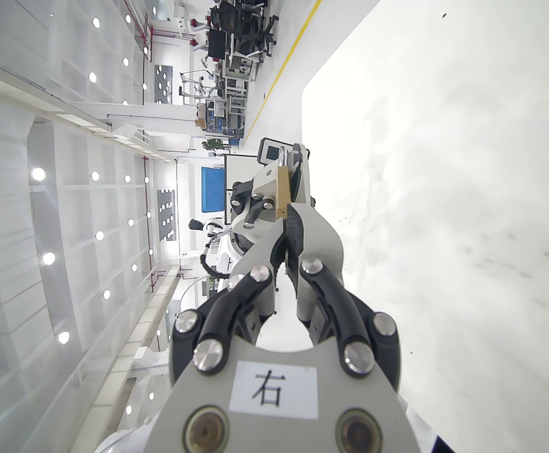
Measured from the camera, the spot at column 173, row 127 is four hundred thirty-five centimetres away.
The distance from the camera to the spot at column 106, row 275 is four hundred fifteen centimetres.
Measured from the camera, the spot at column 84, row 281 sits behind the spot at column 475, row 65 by three hundred thirty-three centimetres.
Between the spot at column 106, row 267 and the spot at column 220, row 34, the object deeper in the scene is the spot at column 106, row 267.
